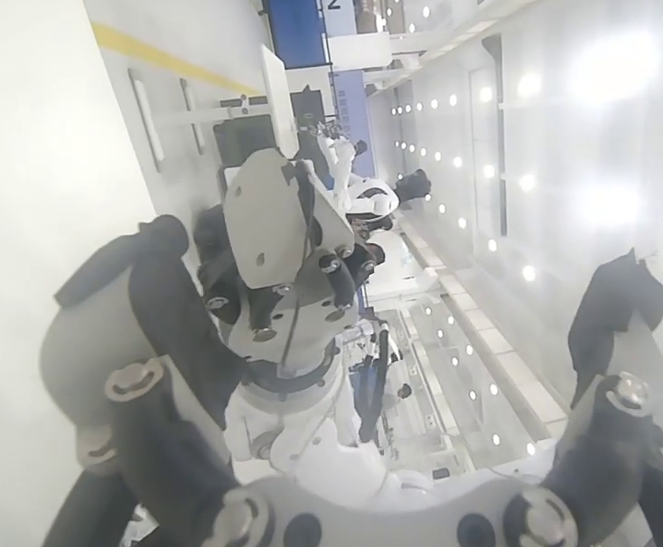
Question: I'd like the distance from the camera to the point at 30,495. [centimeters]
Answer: It's about 33.4 centimeters away.

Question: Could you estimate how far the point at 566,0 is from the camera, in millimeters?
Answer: About 3769 millimeters from the camera.

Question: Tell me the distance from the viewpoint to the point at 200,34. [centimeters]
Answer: It's roughly 322.4 centimeters from the lens.

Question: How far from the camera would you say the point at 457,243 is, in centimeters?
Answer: Approximately 719.7 centimeters.

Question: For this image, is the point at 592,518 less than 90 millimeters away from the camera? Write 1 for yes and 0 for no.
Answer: 1

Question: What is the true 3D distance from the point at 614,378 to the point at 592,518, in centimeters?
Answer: I get 3.0 centimeters.

